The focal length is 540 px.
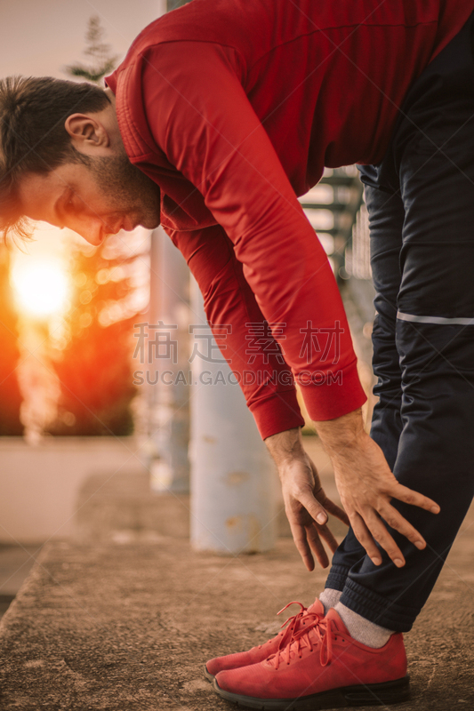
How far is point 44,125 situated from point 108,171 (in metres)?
0.13

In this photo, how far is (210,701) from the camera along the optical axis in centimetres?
87

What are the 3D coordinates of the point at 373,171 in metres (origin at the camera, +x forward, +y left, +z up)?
(1.01, -0.25, 0.34)

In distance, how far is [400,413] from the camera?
95cm

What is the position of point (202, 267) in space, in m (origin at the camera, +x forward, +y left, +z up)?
(1.15, 0.07, 0.19)

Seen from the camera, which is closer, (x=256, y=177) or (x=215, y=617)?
(x=256, y=177)

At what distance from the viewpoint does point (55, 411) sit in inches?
344

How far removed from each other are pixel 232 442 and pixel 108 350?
722cm

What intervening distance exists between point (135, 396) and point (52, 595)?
749 centimetres

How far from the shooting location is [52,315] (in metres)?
8.41

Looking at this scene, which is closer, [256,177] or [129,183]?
[256,177]

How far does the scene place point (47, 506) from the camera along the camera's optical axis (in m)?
7.37

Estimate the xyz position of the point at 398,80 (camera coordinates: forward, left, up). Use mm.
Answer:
(839, -251, 426)

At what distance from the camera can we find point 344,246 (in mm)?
3754

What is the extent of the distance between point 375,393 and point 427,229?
1.26ft

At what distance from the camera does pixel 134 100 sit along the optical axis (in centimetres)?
74

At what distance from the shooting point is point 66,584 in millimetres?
1606

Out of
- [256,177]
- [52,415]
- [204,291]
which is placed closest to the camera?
[256,177]

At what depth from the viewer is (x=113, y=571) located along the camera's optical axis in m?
1.79

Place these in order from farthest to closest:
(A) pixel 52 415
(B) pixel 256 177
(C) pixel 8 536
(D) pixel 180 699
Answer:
(A) pixel 52 415
(C) pixel 8 536
(D) pixel 180 699
(B) pixel 256 177

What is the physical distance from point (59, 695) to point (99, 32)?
227cm

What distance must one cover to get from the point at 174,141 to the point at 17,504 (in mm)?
7604

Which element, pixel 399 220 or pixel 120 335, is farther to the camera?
pixel 120 335
